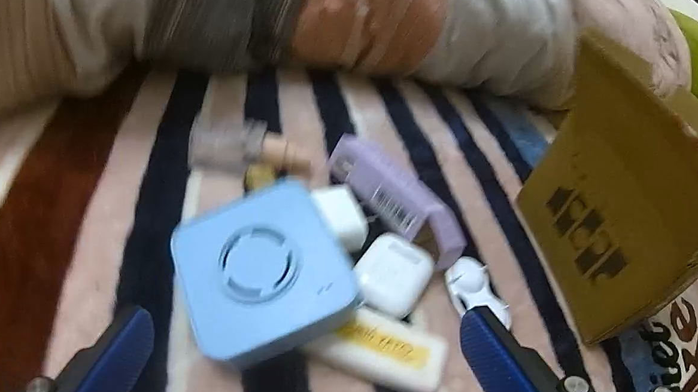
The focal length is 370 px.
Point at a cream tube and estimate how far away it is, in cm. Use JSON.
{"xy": [385, 348], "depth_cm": 17.9}
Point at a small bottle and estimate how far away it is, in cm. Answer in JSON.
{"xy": [237, 150], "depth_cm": 26.1}
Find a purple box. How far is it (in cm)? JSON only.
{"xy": [391, 198], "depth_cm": 23.5}
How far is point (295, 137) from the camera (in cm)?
30.7
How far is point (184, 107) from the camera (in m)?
0.310
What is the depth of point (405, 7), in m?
0.308
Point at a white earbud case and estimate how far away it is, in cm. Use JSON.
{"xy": [391, 273], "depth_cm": 21.3}
